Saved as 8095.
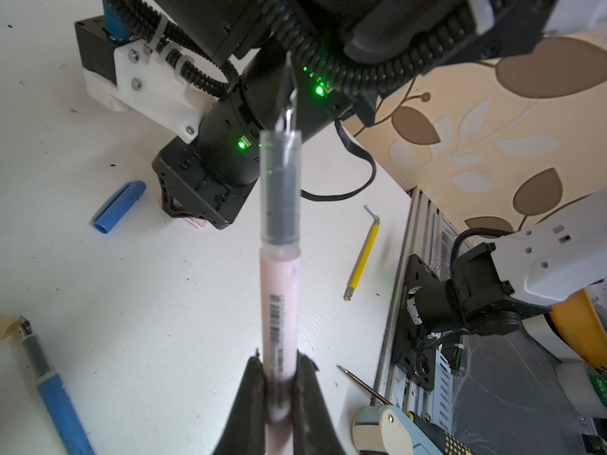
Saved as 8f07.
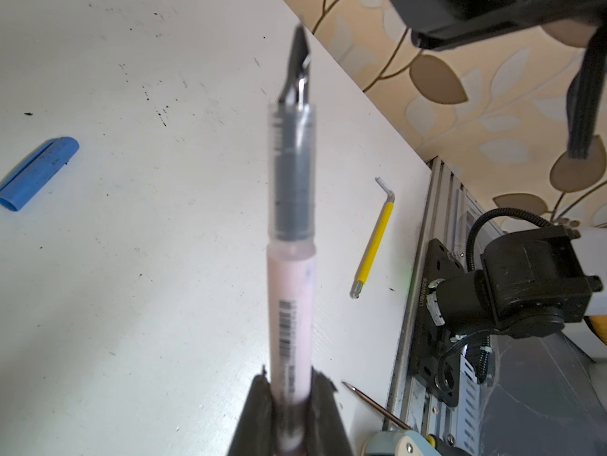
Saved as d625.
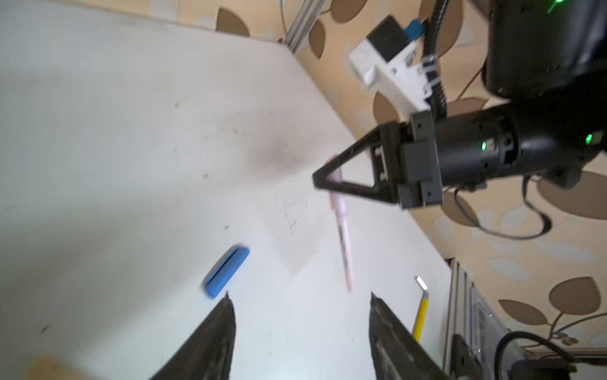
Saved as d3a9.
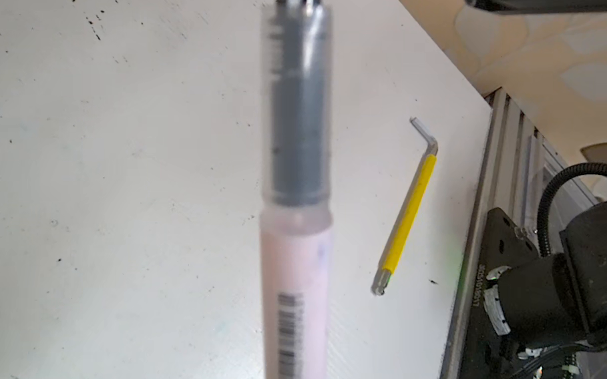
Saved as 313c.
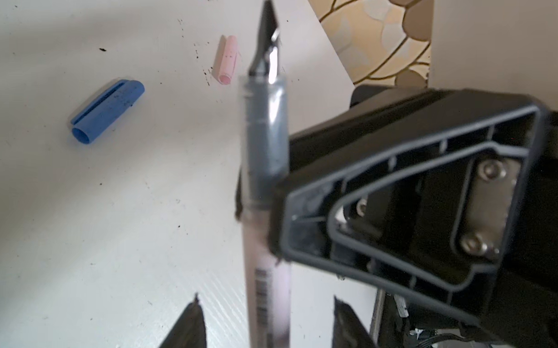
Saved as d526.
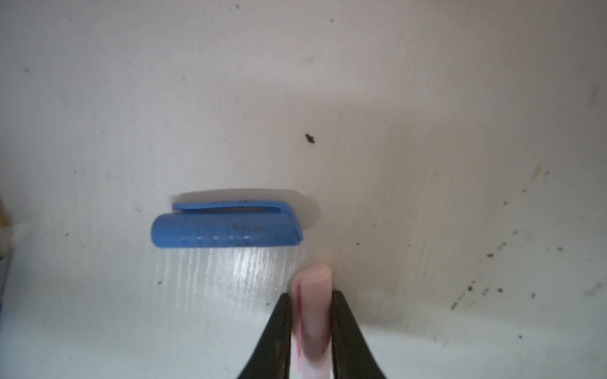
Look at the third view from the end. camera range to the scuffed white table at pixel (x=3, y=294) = 19 cm
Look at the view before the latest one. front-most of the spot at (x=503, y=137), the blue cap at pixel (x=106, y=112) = the spot at (x=503, y=137)
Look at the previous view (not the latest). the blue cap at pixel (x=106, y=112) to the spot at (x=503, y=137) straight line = 20 cm
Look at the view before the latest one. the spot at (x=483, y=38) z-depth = 11 cm
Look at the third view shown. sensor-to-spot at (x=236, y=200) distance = 27 cm
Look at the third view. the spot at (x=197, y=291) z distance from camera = 20 cm
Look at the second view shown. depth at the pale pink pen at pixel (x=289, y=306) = 7 cm
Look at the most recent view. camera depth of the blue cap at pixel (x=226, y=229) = 8 cm
